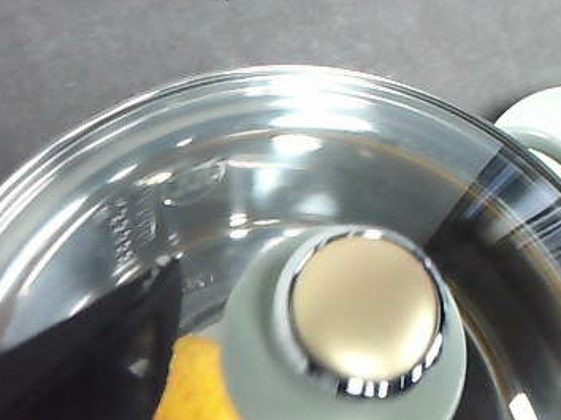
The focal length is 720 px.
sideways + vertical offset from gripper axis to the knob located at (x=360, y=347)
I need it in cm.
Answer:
To line the gripper up with the knob located at (x=360, y=347) in its own frame, it should move 0.6 cm to the left and 4.1 cm down.
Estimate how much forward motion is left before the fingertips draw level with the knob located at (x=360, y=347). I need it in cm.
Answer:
For the fingertips to be even with the knob located at (x=360, y=347), the arm must advance 4.3 cm.
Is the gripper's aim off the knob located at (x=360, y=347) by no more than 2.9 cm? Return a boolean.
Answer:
False
